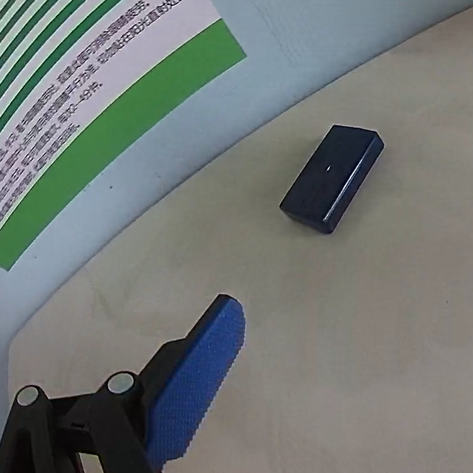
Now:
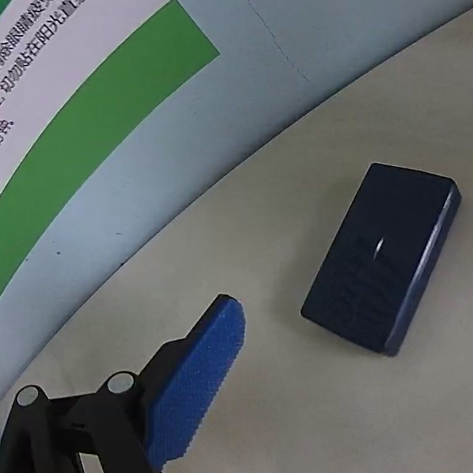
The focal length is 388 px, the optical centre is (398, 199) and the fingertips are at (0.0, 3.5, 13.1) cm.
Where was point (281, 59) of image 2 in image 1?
[287, 62]
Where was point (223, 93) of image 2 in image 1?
[247, 82]
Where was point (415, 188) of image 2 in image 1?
[355, 138]
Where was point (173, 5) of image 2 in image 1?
[220, 22]
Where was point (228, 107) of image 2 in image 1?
[250, 93]
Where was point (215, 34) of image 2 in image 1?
[245, 43]
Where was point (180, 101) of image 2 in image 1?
[218, 85]
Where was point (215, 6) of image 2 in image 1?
[247, 25]
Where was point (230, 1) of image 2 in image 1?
[257, 23]
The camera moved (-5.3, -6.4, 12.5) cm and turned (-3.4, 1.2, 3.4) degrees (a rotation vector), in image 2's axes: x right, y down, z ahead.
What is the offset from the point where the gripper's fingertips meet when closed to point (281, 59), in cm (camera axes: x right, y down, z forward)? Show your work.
Match in image 1: (287, 62)
Lens distortion: too large to triangulate
Estimated depth: about 30.0 cm
Right of the camera: about -9.9 cm
Down from the camera: about -11.8 cm
Offset = (right, down, depth) - fingertips = (-9.9, -11.8, 30.0) - (0.0, 3.5, 13.1) = (-9.9, -15.3, 16.9) cm
Would closing now pinch that exact spot? no
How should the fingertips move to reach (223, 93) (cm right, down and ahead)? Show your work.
Match in image 1: (247, 82)
Lens distortion: too large to triangulate
Estimated depth: about 29.4 cm
Right of the camera: about -14.8 cm
Down from the camera: about -8.9 cm
Offset = (right, down, depth) - fingertips = (-14.8, -8.9, 29.4) - (0.0, 3.5, 13.1) = (-14.8, -12.4, 16.3) cm
Would closing now pinch that exact spot? no
